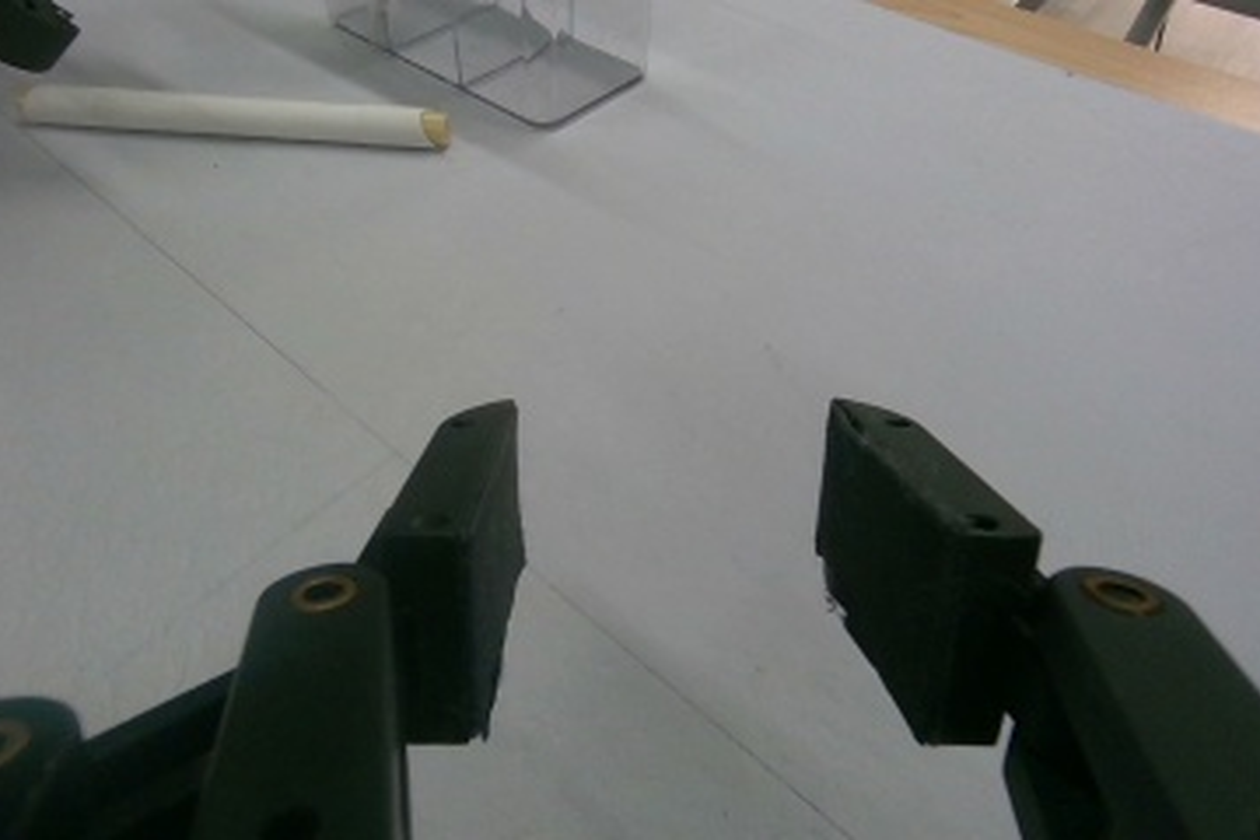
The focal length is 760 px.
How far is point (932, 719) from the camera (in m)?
0.075
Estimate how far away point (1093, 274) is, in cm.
22.4
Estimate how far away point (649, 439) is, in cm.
18.2
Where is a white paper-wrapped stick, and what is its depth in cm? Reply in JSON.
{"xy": [232, 117], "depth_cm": 25.2}
